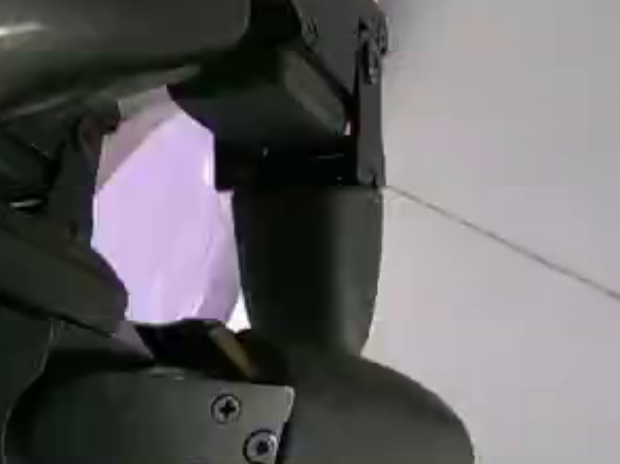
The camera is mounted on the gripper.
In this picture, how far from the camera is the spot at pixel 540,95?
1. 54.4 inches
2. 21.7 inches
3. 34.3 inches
2. 21.7 inches

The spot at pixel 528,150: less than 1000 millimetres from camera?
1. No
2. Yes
2. Yes

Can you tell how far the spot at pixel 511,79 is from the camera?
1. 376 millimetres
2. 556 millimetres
2. 556 millimetres

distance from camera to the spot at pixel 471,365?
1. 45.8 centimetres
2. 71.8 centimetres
2. 71.8 centimetres

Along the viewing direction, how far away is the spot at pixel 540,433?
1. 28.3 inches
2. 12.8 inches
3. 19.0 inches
1. 28.3 inches

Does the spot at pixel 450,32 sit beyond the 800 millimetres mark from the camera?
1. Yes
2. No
2. No

